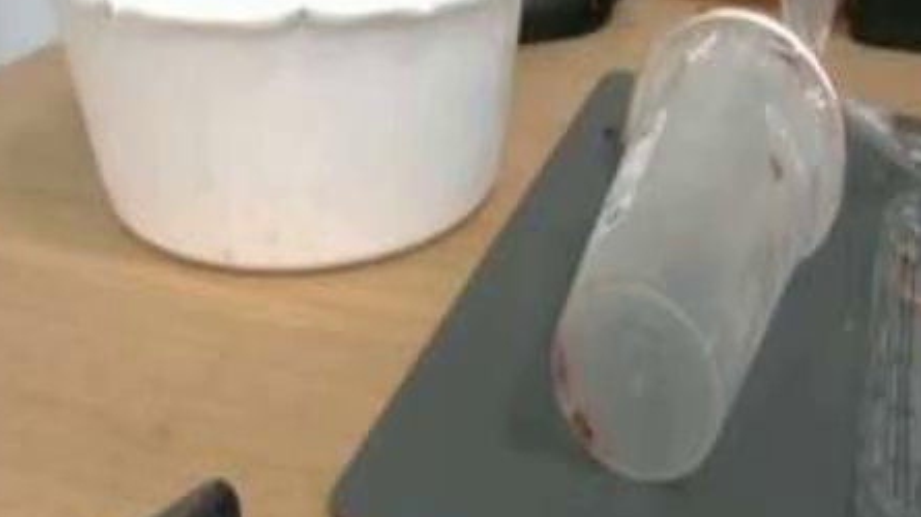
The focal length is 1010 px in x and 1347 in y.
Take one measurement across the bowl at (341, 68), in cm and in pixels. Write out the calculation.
Physical size ≈ 18.0 cm
Edges: (69, 68), (510, 68)
Apparent size = 510 - 69 = 441 px
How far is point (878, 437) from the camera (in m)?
0.34
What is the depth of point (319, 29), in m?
0.37
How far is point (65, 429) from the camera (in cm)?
34.2
